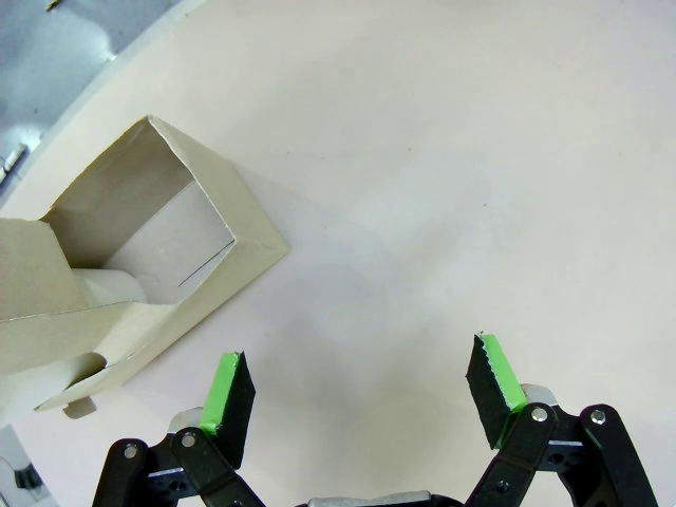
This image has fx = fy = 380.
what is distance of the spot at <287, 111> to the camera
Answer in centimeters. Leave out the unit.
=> 25
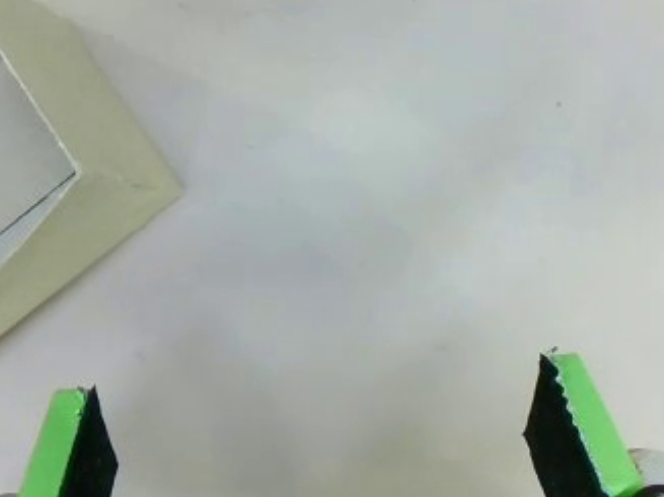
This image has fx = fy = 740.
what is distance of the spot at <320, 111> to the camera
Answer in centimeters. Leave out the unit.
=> 24
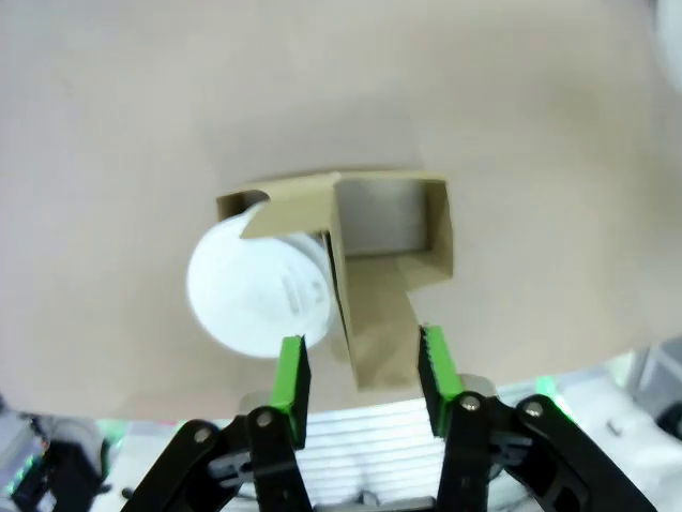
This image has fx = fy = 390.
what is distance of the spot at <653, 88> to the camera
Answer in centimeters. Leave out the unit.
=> 34
